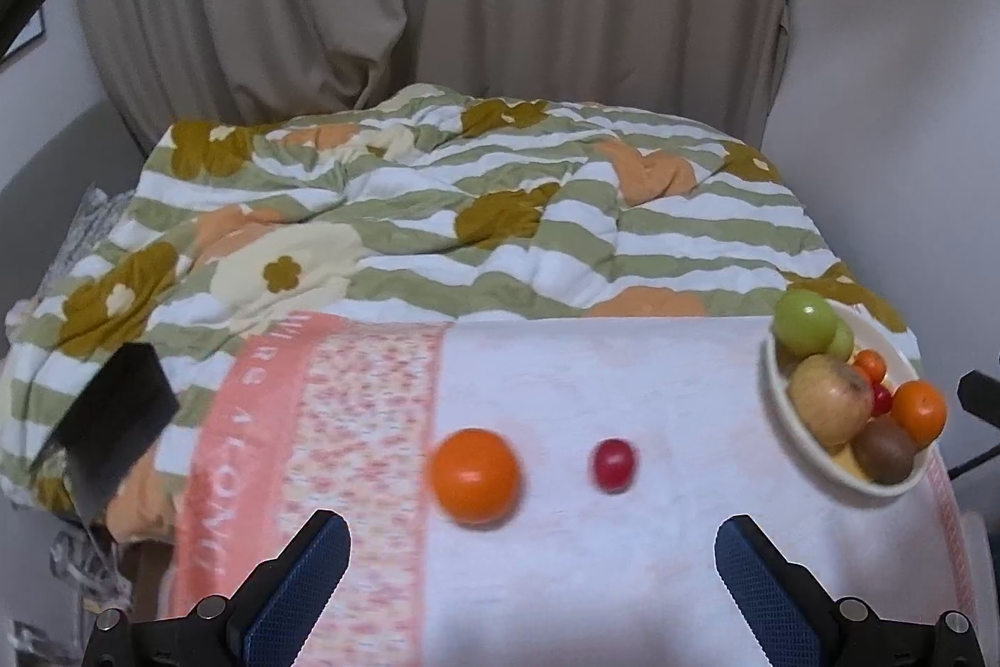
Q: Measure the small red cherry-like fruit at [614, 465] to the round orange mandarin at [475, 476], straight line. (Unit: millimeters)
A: 88
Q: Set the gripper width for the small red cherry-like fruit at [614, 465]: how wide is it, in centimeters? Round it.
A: 3
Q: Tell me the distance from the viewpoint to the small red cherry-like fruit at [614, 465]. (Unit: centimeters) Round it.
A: 27
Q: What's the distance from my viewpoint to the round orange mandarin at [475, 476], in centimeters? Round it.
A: 24
